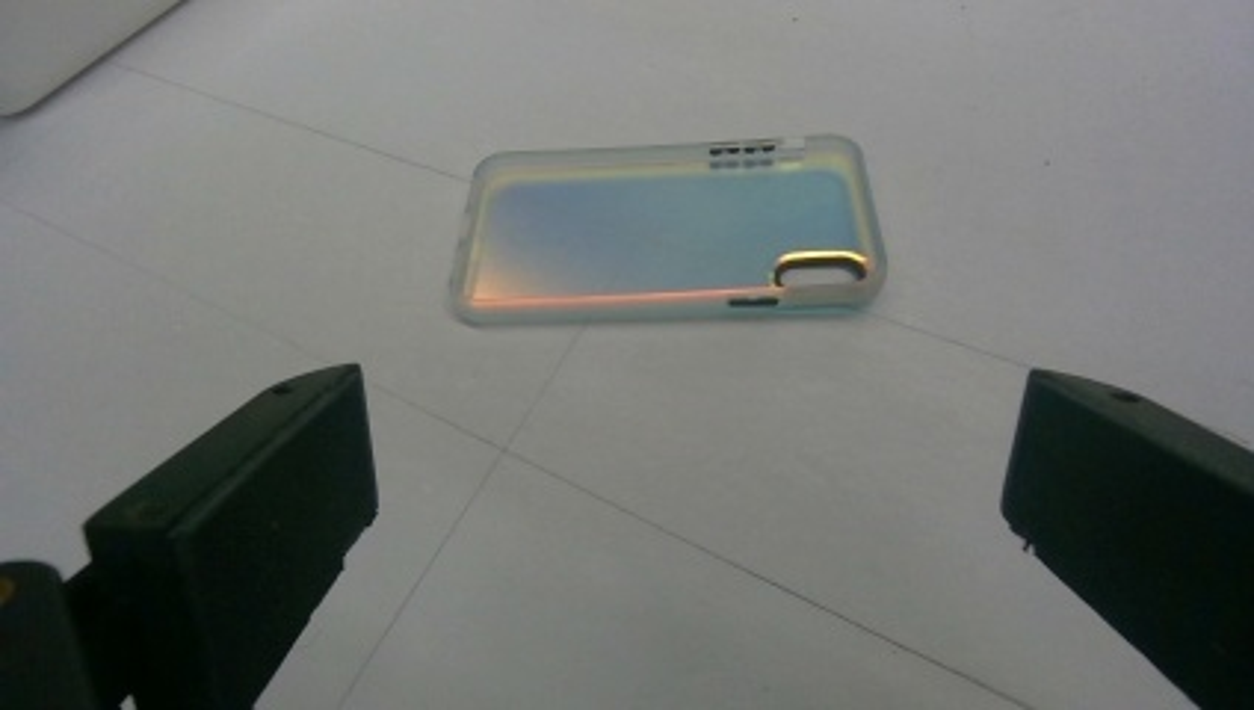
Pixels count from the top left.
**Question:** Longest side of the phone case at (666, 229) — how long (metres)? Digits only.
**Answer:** 0.155

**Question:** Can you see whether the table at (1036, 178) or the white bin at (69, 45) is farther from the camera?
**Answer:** white bin

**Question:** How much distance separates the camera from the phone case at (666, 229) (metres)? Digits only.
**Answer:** 0.240

